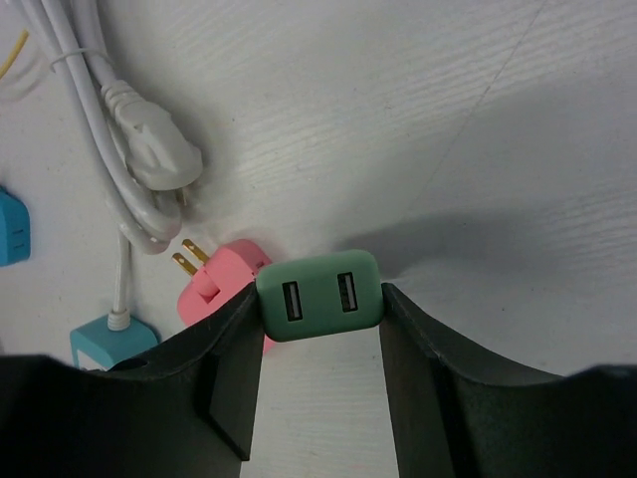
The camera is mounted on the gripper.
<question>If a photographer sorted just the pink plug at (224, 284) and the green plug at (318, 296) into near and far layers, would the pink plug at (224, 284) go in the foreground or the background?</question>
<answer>the background</answer>
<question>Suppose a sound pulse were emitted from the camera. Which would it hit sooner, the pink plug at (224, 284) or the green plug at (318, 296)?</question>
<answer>the green plug</answer>
